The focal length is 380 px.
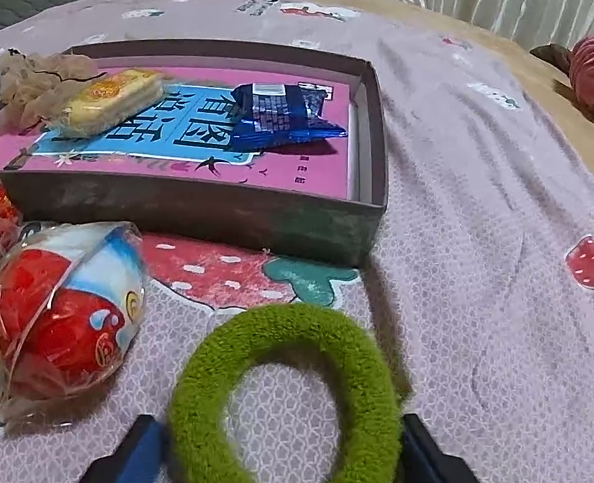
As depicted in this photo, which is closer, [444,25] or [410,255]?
[410,255]

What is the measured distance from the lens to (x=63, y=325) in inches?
3.40

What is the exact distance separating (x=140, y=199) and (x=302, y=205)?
0.076 m

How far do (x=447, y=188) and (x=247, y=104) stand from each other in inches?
5.47

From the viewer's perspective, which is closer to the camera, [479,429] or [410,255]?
[479,429]

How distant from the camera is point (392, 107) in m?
0.314

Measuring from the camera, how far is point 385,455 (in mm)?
90

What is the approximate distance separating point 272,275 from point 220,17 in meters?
0.493

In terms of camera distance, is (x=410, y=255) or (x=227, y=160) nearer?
(x=410, y=255)

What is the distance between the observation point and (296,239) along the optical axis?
176 mm

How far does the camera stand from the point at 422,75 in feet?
1.287

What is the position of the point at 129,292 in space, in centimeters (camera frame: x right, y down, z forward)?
(-5.2, 1.5, 11.1)

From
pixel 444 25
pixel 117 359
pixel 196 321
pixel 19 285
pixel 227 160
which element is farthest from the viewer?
pixel 444 25

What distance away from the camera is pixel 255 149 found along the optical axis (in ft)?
0.783

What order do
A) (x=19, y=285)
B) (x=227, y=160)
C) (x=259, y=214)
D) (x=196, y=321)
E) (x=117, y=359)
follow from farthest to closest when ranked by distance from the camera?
(x=227, y=160), (x=259, y=214), (x=196, y=321), (x=117, y=359), (x=19, y=285)

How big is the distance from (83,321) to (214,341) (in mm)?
42

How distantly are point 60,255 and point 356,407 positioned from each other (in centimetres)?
9.6

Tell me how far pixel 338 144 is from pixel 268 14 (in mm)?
428

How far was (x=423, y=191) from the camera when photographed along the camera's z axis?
22.6cm

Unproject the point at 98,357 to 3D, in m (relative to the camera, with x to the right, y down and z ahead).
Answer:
(-0.057, 0.031, 0.095)

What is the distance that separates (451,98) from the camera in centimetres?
36.5

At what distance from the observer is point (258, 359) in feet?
0.416

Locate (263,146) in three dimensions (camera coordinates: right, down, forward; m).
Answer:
(-0.021, -0.061, 0.241)
